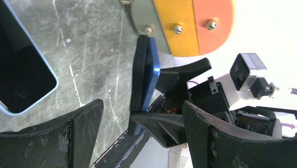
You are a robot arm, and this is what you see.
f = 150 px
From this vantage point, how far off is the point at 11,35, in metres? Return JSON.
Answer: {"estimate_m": 0.177}
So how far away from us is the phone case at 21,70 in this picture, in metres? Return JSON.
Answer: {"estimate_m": 0.188}
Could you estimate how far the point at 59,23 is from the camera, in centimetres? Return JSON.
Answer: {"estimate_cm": 23.9}
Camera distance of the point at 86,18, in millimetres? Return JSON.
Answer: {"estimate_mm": 285}
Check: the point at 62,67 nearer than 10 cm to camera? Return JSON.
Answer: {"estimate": false}
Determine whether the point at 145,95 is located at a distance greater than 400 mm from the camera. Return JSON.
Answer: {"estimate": false}
